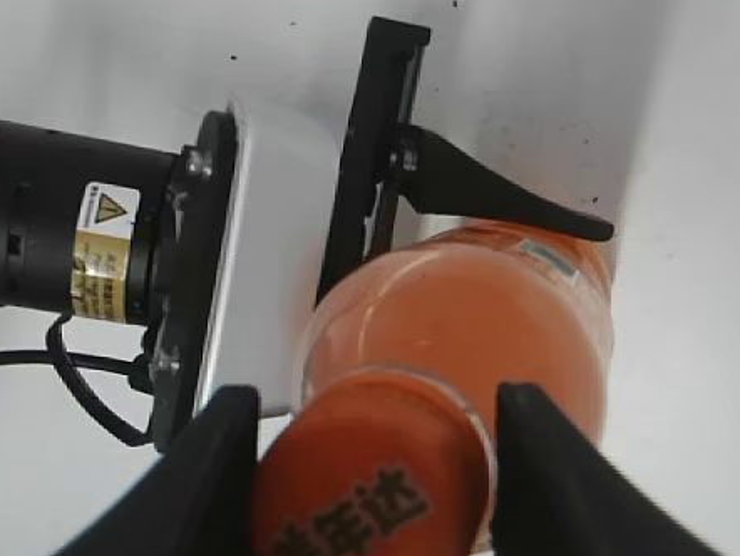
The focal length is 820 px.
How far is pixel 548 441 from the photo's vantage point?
0.098 meters

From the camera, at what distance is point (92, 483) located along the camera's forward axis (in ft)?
1.323

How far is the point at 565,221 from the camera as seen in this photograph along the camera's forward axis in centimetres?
26.0

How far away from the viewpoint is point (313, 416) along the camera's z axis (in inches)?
4.09

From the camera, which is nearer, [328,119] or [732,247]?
[732,247]

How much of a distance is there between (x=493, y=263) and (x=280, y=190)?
47mm

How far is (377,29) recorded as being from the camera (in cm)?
24.8

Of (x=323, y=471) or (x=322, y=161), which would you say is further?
(x=322, y=161)

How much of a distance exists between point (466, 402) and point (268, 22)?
0.277m

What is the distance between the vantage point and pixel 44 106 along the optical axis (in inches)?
15.22

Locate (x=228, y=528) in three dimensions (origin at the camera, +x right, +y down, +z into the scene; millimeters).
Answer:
(-16, 29, 96)

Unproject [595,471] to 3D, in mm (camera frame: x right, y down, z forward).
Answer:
(25, 22, 92)

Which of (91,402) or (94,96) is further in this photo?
(94,96)

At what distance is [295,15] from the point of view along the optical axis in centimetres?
34.8

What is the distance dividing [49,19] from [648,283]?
0.945 feet

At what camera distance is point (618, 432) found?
333 mm

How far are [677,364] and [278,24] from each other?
215 mm
